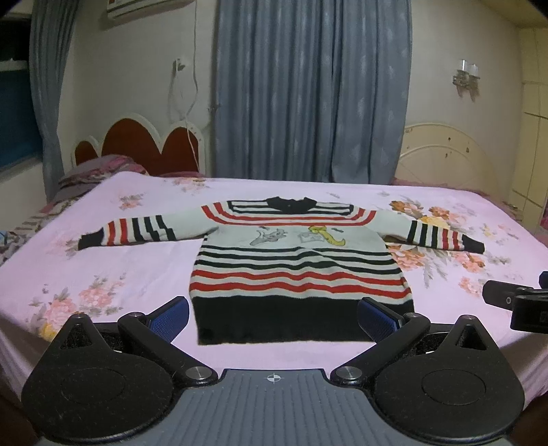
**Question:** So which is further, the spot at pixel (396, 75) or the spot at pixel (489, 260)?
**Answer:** the spot at pixel (396, 75)

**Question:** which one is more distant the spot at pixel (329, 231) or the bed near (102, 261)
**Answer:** the spot at pixel (329, 231)

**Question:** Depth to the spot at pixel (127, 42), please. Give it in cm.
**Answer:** 148.2 cm

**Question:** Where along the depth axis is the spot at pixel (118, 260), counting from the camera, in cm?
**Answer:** 50.0 cm

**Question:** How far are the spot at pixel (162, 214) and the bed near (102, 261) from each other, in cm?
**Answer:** 25.3 cm

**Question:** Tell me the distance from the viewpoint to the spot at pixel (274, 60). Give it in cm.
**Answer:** 158.3 cm

